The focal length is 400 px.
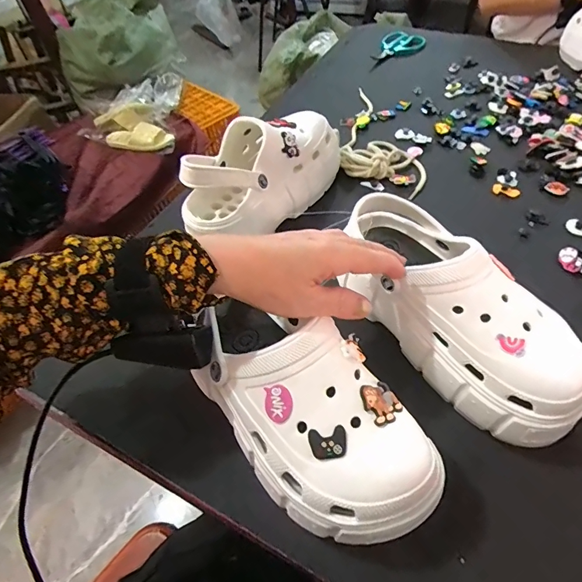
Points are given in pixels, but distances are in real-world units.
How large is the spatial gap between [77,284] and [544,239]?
0.494 m

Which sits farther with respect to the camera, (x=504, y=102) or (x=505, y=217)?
(x=504, y=102)

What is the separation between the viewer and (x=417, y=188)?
0.549 metres

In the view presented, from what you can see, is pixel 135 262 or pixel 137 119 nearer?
pixel 135 262

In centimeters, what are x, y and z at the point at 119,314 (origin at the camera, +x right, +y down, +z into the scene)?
(-11.9, 1.6, 27.8)

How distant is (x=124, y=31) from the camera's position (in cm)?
144.4

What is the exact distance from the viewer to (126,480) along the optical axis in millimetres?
1117

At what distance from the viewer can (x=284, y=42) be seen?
3.825 ft

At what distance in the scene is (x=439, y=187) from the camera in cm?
54.5

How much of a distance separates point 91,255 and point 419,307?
255mm

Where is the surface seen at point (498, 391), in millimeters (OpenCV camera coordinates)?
(158, 77, 306)

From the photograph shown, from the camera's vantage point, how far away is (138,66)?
1578 mm

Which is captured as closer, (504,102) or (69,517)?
(504,102)

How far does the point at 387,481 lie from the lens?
9.93 inches

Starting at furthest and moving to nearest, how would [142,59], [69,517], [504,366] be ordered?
[142,59]
[69,517]
[504,366]

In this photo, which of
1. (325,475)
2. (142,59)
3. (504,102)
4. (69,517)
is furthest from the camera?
(142,59)

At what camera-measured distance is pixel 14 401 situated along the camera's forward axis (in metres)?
0.973

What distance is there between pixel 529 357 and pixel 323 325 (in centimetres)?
15.3

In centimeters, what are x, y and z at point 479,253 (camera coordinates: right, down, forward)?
(14.5, -2.9, 30.8)

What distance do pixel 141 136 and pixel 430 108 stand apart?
1073mm

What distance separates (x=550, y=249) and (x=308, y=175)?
30.1 cm

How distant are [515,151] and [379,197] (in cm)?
34.3

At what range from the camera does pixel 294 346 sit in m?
0.278
